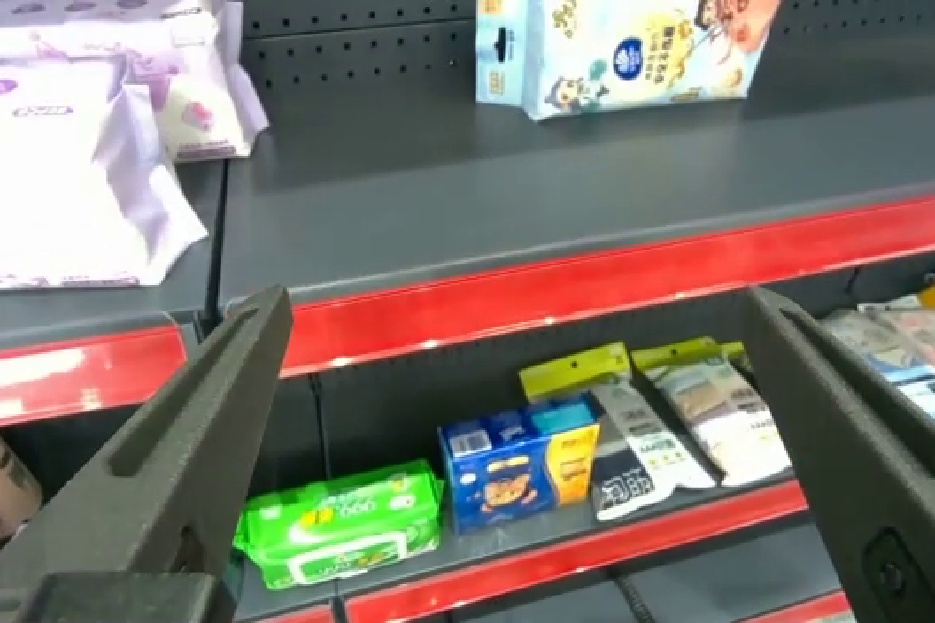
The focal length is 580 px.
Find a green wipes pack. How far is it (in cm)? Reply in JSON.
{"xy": [339, 528], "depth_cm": 56.5}
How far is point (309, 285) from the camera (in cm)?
33.0
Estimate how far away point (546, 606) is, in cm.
97.6
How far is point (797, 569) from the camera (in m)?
1.009
